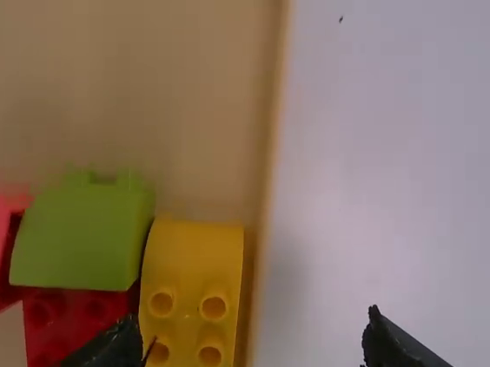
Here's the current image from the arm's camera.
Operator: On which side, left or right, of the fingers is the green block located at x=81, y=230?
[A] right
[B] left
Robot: B
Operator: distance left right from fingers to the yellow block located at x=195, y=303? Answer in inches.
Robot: left 0.7in
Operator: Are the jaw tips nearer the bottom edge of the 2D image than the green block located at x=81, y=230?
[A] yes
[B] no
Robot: A
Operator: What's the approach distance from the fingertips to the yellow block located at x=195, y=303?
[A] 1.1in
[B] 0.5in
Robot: B
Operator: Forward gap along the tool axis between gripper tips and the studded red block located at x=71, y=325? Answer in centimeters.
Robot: 0.9cm
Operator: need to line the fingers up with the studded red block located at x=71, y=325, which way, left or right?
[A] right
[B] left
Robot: B
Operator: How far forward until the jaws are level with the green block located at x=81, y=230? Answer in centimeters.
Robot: 1.5cm
